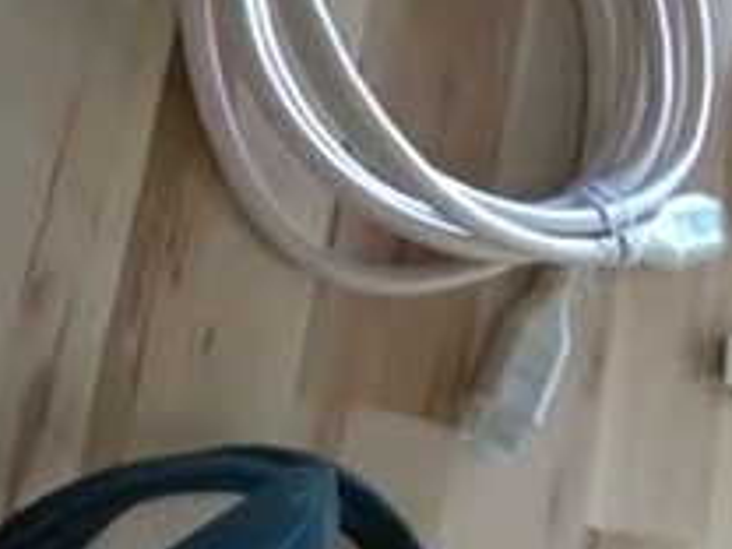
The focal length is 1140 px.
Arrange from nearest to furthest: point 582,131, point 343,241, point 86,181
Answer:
point 86,181 → point 343,241 → point 582,131

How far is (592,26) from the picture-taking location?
12.31 inches

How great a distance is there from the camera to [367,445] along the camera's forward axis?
0.271 meters

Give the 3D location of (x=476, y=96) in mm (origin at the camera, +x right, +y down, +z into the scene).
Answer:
(29, -46, 295)

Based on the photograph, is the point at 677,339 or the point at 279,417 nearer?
the point at 279,417

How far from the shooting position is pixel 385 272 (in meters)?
0.275

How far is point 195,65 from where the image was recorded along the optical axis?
0.258m

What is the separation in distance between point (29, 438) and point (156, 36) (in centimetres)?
9.0

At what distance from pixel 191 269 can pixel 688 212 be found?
0.138m

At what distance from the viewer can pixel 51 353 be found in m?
0.240

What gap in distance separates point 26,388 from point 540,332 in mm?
128

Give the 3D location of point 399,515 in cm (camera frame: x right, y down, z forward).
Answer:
(0.8, 5.5, 25.8)

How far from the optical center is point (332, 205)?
27.3cm

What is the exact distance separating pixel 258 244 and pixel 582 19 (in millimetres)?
117

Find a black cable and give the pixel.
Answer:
(381, 526)

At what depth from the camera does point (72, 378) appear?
0.241m

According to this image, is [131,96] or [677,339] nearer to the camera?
[131,96]

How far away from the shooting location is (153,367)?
0.817 feet
